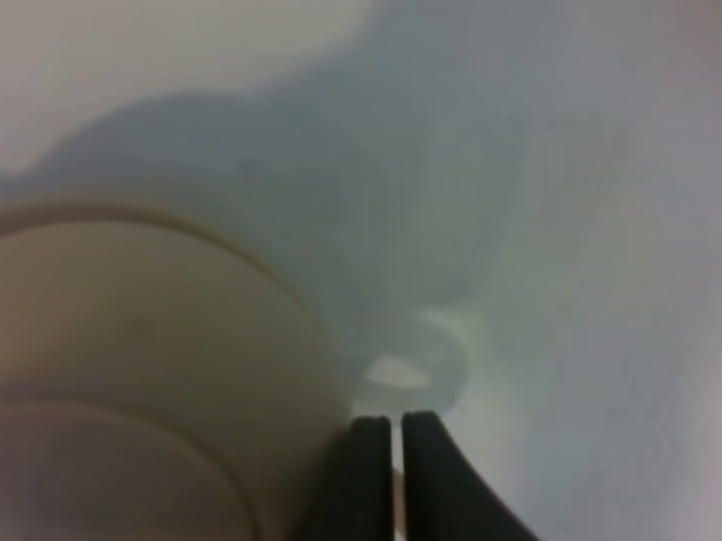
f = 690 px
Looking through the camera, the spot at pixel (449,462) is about 9.7 cm away.
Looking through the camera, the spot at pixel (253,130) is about 14.5 cm away.
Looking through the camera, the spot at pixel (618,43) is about 15.6 cm away.
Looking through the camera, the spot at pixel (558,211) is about 16.3 cm away.
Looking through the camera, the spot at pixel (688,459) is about 18.7 cm away.
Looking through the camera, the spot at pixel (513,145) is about 15.8 cm away.
